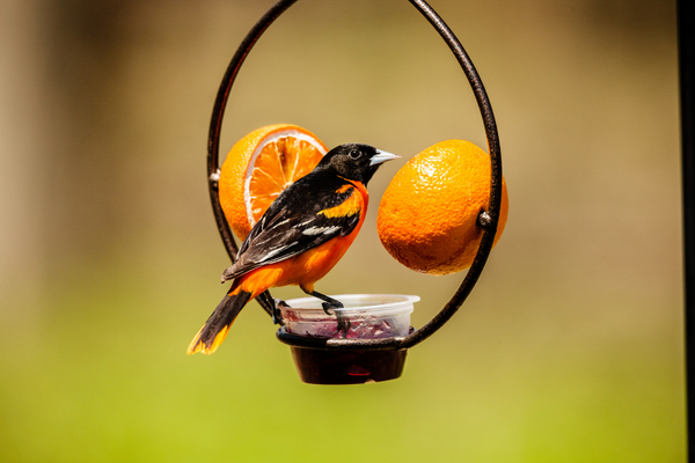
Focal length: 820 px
Give an estimate of the distance between the plastic cup at <360, 328> and the spot at <366, 163>. Round it.
Around 4 inches
Camera-to-spot at <443, 166> range? Round it.
Around 18 inches
In this picture, how far from the camera is the spot at <331, 174>? Round it.
Around 19 inches
